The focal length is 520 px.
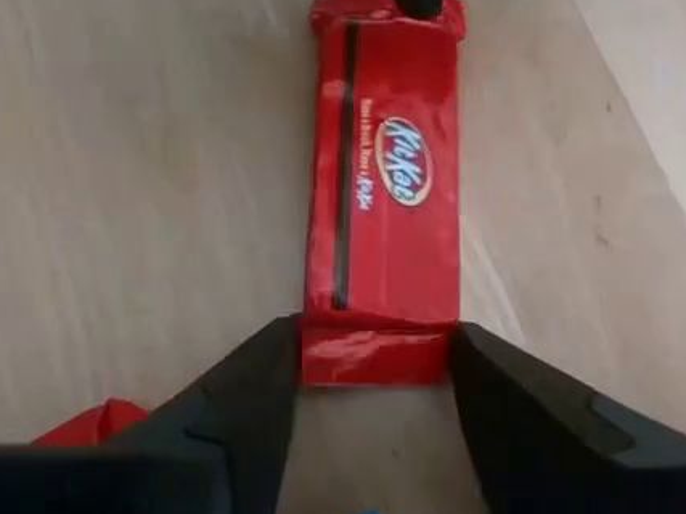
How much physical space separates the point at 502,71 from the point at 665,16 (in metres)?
0.047

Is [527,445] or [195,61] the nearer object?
[527,445]

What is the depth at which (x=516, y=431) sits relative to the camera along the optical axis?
78 millimetres

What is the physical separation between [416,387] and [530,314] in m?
0.029

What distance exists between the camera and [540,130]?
0.391 feet

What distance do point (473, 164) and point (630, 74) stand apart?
0.047 m

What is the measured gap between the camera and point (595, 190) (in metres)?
0.117

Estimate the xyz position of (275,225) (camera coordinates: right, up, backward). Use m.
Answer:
(-0.014, 0.007, -0.109)

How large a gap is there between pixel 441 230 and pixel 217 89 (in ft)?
0.192

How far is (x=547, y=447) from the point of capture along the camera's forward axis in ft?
0.230

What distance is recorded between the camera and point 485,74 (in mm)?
121

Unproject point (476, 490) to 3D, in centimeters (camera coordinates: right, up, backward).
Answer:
(2.6, -4.5, -10.1)

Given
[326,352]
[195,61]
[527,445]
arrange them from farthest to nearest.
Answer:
[195,61]
[326,352]
[527,445]

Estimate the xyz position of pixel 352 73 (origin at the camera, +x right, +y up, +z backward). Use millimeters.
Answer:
(2, 38, -106)

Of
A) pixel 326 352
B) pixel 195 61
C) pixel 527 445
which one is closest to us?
pixel 527 445

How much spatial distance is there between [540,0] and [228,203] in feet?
0.298

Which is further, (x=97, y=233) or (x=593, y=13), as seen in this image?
(x=593, y=13)

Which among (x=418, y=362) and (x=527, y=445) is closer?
(x=527, y=445)

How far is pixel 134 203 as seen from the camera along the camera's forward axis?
0.353 ft

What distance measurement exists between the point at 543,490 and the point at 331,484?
42 mm

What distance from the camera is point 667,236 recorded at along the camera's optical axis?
0.116 metres

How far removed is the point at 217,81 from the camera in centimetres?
11.5

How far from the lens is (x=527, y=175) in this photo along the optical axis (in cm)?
11.6
